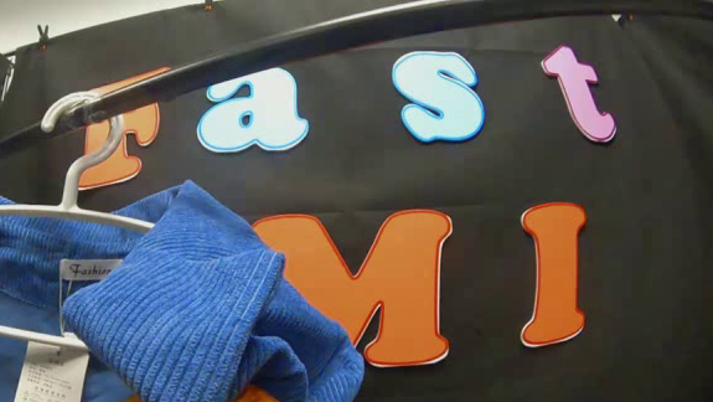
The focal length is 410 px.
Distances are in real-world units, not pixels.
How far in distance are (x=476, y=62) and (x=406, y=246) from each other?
1.740ft

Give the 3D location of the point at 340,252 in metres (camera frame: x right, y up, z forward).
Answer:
(-0.026, -0.103, 0.712)

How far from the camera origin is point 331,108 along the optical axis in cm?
82.3

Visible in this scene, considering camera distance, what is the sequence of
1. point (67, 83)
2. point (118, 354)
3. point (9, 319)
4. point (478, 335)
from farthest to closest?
1. point (67, 83)
2. point (478, 335)
3. point (9, 319)
4. point (118, 354)

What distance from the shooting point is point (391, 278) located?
0.70m

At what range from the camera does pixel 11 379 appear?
0.15 m

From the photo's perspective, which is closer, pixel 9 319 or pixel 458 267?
pixel 9 319

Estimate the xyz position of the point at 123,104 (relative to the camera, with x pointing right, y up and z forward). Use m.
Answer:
(-0.140, 0.070, 0.208)

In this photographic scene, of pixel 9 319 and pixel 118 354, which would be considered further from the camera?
pixel 9 319

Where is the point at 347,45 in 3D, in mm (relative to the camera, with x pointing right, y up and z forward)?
(1, 88, 189)

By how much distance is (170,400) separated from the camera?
0.09 meters

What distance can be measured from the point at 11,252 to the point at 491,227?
0.75 metres

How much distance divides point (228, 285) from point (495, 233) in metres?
0.70

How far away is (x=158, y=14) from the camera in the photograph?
96.2 centimetres

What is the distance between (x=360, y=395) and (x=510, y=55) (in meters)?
0.92

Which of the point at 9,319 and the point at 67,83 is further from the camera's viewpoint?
the point at 67,83

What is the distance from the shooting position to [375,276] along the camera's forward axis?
70.2cm

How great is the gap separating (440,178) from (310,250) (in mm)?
298

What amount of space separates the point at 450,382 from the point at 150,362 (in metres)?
0.69

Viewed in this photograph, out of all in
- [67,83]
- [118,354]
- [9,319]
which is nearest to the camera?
[118,354]

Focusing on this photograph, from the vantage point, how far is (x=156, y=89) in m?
0.20

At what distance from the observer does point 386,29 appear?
0.595ft

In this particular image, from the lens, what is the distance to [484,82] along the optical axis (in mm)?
866
